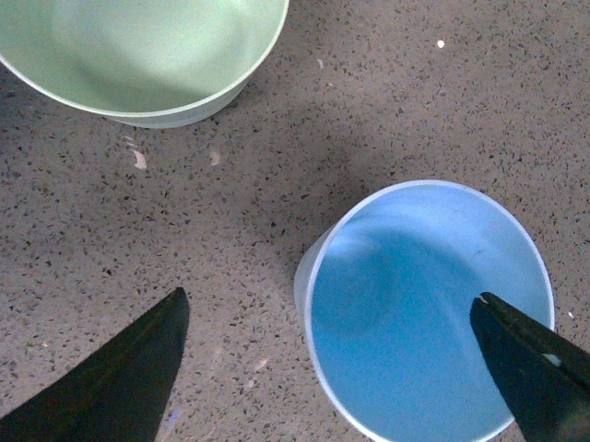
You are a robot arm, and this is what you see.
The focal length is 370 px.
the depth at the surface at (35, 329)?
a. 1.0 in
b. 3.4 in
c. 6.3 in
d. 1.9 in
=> c.
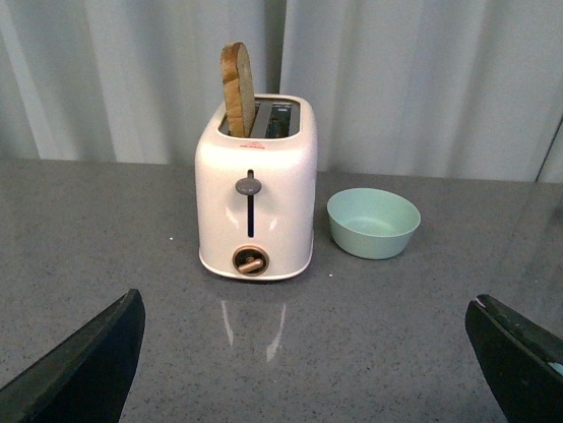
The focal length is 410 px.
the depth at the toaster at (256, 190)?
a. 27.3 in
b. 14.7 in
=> b.
